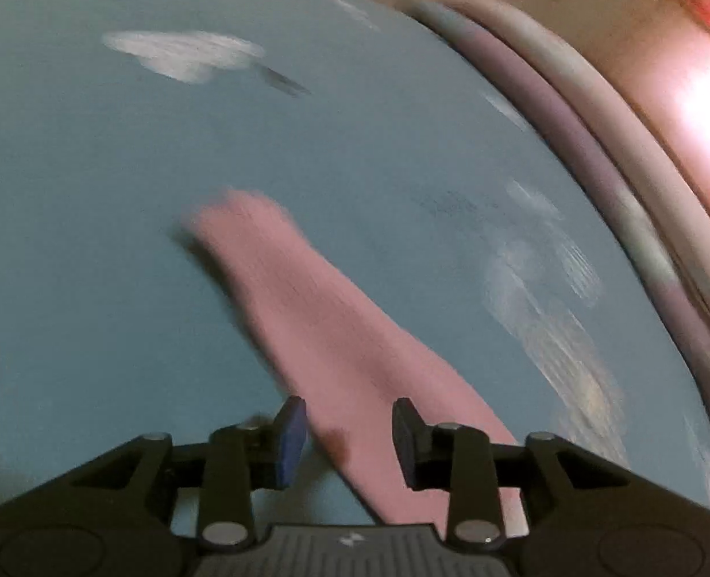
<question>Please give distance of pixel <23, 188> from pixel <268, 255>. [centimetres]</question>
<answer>approximately 13.2 cm</answer>
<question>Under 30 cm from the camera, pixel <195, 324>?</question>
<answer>yes</answer>
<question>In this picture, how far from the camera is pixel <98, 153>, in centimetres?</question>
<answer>approximately 19.0 cm</answer>
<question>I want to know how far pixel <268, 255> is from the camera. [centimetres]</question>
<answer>approximately 21.1 cm</answer>
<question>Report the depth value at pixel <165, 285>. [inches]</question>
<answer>approximately 6.9 in</answer>
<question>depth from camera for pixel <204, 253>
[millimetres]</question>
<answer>approximately 197 mm</answer>
